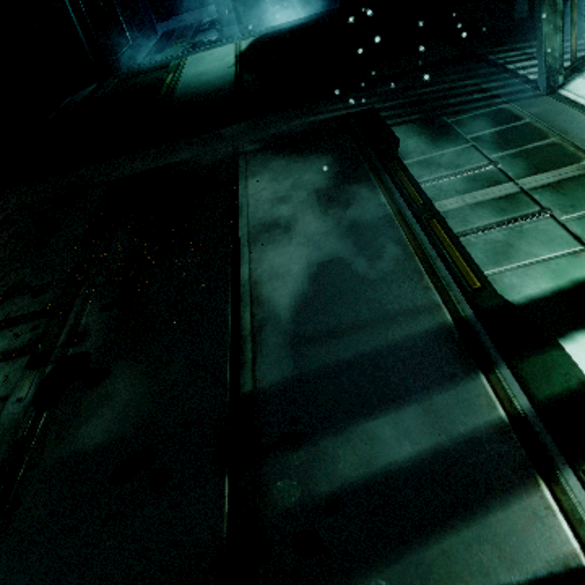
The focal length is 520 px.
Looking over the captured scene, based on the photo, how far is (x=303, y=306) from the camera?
1.83m

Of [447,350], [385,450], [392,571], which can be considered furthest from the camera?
[447,350]

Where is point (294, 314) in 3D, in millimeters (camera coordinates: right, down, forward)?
(9, 61, 1803)

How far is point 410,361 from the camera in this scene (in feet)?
5.00

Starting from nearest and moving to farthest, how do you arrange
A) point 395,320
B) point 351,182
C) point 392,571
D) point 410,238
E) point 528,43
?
point 392,571
point 395,320
point 410,238
point 351,182
point 528,43

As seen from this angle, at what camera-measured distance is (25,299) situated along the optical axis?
237cm

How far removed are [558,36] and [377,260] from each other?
165cm

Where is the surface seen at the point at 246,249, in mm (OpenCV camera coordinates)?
(-194, -195, 2203)

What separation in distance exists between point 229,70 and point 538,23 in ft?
10.5

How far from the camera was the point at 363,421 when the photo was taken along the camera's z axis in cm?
142

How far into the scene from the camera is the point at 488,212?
199cm

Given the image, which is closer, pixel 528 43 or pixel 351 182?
pixel 351 182

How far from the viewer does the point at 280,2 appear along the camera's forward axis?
28.3 feet

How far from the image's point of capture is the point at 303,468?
4.46ft

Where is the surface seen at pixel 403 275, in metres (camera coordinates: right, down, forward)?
(0.38, -0.07, 1.81)

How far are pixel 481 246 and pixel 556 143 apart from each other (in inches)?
32.0

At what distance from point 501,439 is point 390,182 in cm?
134

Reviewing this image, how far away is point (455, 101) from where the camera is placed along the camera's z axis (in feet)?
9.49

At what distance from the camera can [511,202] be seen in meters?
2.00

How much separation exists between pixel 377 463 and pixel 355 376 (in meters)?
0.27

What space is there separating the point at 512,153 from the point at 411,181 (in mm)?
467

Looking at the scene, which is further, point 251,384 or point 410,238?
point 410,238

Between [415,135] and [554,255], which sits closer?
[554,255]
